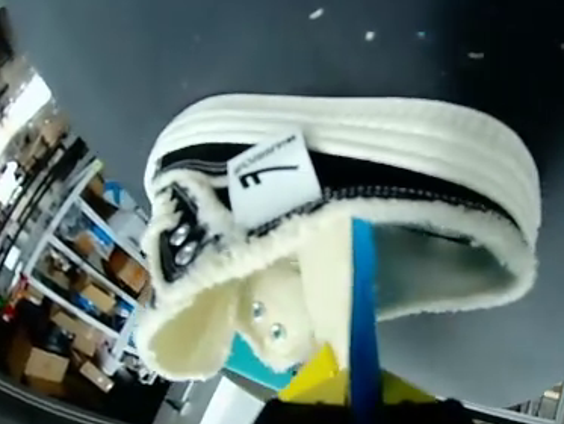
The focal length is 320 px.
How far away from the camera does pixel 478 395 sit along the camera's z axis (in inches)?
17.08

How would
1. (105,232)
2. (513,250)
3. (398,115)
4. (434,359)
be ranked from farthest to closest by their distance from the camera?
(105,232), (434,359), (398,115), (513,250)

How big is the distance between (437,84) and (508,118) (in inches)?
1.16

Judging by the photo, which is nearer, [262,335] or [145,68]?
[262,335]

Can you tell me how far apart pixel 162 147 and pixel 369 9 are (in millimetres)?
137

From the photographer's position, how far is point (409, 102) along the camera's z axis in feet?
0.355

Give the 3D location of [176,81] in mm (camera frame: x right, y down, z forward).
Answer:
(-73, -85, 187)

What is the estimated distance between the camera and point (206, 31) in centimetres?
14.1

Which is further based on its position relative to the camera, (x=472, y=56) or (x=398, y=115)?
(x=398, y=115)

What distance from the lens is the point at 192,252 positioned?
4.75 inches

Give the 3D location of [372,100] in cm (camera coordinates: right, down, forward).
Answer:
(3.4, -4.5, 11.8)

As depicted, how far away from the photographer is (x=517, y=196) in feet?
0.273

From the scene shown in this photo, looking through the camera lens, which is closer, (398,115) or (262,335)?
(398,115)

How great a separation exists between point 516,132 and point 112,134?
383 millimetres

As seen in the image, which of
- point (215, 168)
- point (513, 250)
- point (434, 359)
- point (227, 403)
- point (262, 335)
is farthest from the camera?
point (227, 403)

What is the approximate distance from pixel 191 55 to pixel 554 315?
28.8 cm

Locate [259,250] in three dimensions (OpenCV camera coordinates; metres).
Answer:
(-0.008, 0.012, 0.104)

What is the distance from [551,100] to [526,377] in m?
0.362

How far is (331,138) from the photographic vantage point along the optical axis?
0.373 feet

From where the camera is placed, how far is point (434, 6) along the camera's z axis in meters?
0.078

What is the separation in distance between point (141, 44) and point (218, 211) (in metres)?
0.140

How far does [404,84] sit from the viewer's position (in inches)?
4.27

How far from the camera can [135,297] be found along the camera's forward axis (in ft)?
10.044
